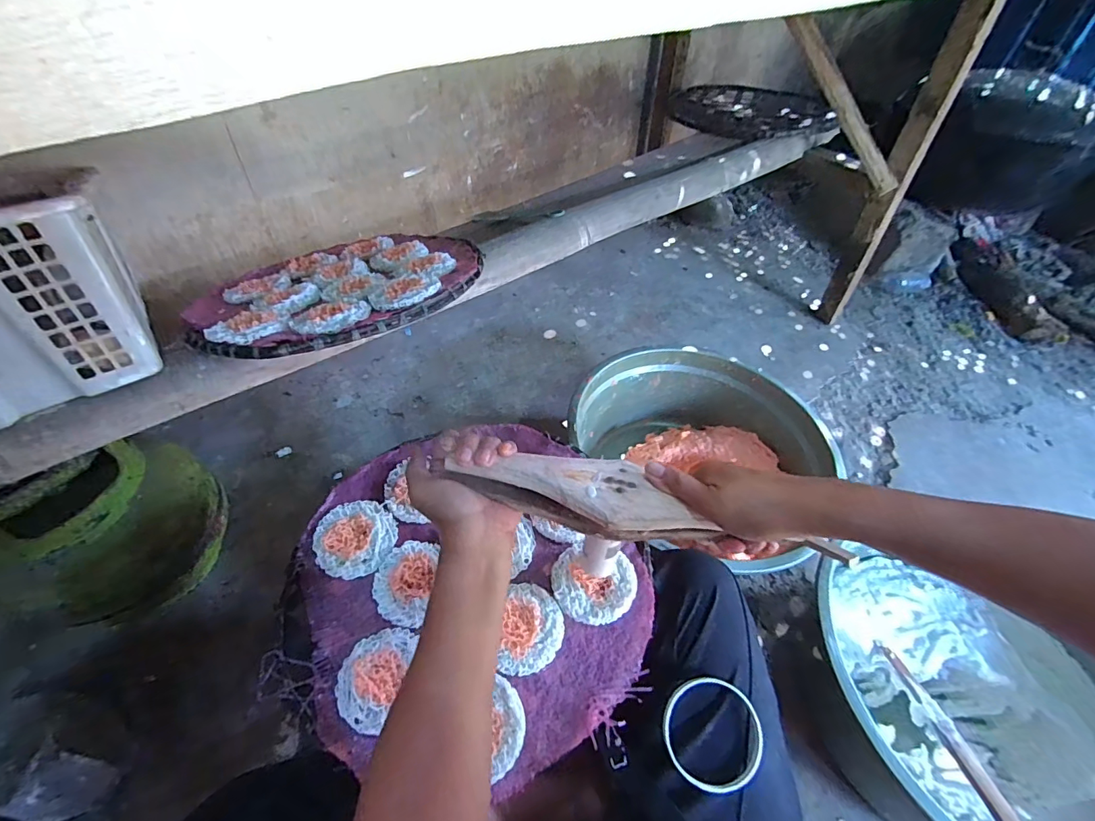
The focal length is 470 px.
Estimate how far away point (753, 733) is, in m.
0.437
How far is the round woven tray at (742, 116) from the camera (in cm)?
115.5
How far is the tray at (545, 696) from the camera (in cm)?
46.5
